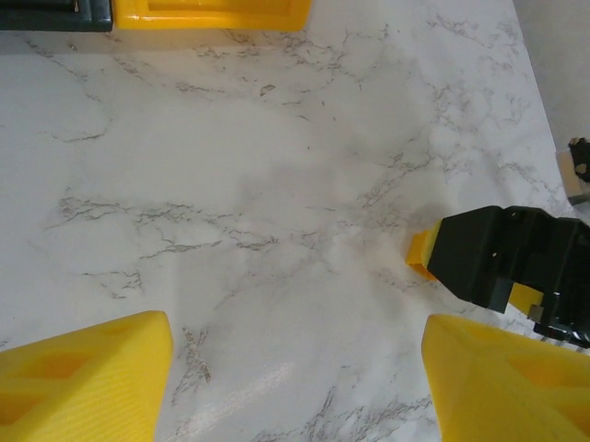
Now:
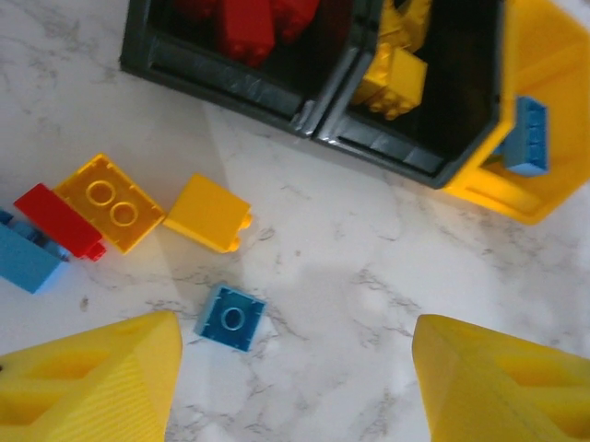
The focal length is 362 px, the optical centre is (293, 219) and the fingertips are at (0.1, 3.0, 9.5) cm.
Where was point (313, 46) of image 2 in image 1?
out of view
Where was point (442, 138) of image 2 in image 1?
out of view
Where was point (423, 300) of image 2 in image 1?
[195, 195]
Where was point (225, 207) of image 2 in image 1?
out of view
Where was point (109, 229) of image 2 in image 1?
out of view
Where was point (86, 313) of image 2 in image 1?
out of view
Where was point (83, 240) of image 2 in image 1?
out of view
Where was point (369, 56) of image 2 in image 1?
out of view
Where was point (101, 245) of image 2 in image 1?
out of view
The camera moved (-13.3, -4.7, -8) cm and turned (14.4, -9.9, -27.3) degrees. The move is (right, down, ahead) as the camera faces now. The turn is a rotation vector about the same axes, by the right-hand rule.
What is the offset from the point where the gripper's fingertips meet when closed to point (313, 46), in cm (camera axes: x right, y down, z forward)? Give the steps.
Match in image 1: out of view, so can't triangulate
Estimated depth ≈ 24.8 cm
Right of the camera ≈ 1.4 cm
Down from the camera ≈ -12.0 cm
Offset = (right, down, depth) - fingertips = (1.4, -12.0, 24.8) - (0.1, 3.0, 9.5) = (1.3, -15.0, 15.3) cm
Between the fingers? no
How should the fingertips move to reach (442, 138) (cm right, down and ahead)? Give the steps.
Match in image 1: out of view, so can't triangulate
Estimated depth ≈ 28.6 cm
Right of the camera = (x - centre x) · depth / focal length = (442 - 293) · 28.6 / 362 = 11.8 cm
Down from the camera = (y - centre y) · depth / focal length = (138 - 219) · 28.6 / 362 = -6.4 cm
Offset = (right, down, depth) - fingertips = (11.8, -6.4, 28.6) - (0.1, 3.0, 9.5) = (11.7, -9.4, 19.1) cm
Between the fingers? no
